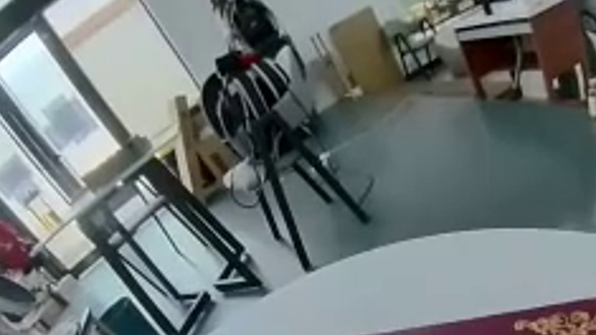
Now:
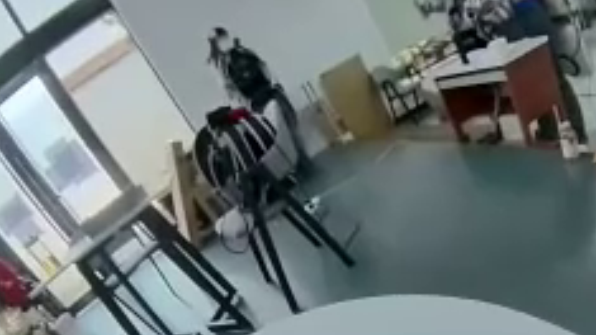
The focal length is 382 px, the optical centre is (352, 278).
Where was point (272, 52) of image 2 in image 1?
[279, 2]
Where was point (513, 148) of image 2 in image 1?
[535, 105]
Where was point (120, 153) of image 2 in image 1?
[121, 109]
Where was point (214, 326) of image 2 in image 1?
[221, 284]
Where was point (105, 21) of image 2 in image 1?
out of view
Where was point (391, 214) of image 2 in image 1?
[406, 170]
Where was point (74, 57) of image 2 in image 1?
[73, 13]
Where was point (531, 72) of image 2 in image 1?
[557, 26]
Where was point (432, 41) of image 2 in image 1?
out of view
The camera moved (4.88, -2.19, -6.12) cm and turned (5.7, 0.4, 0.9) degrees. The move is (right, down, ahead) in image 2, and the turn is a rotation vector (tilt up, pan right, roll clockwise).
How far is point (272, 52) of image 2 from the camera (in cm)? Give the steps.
Same point in image 1: (279, 2)
Lens distortion: too large to triangulate
Estimated depth ≈ 363.8 cm
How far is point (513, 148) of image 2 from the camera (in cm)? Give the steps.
Same point in image 1: (535, 105)
Lens distortion: too large to triangulate
Estimated depth ≈ 197.3 cm
